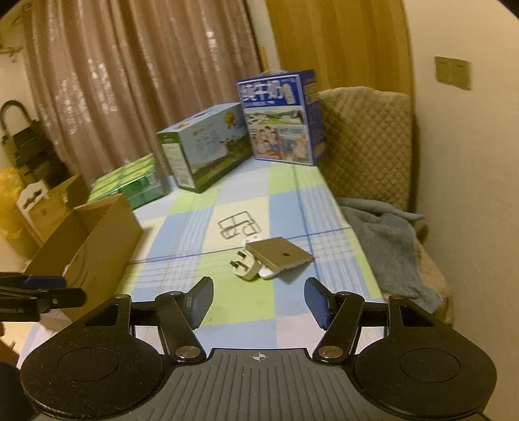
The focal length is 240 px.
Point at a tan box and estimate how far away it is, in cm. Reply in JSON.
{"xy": [89, 250], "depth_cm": 39.9}
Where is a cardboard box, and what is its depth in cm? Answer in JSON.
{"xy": [282, 108], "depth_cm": 63.0}
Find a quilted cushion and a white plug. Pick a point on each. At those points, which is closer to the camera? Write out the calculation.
Quilted cushion: pixel (366, 163), depth ~ 78.5 cm
White plug: pixel (246, 266), depth ~ 40.7 cm
Comparison: 40.7 < 78.5
Answer: white plug
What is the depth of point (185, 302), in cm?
9.5
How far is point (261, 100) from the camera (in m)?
0.649
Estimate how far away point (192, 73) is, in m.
1.307
